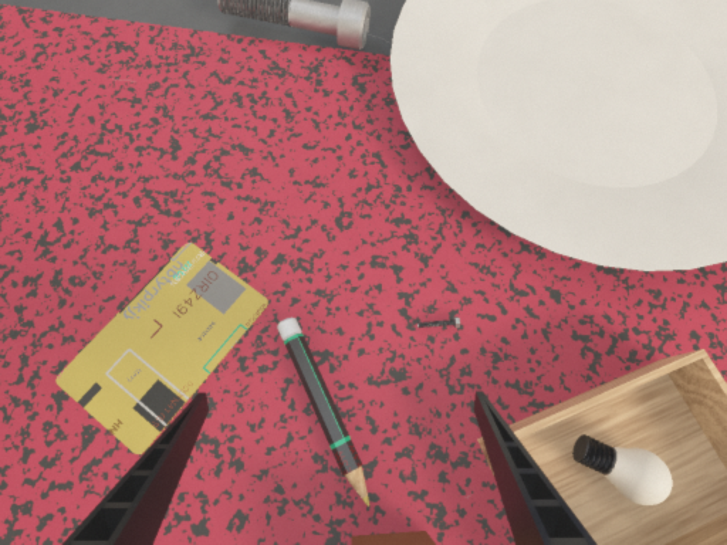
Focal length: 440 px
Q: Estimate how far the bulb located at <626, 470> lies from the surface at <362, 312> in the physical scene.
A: 12.5 centimeters.
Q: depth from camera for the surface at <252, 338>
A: 20.7 centimeters.
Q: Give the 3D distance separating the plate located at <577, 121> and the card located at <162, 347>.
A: 25.0 centimeters.
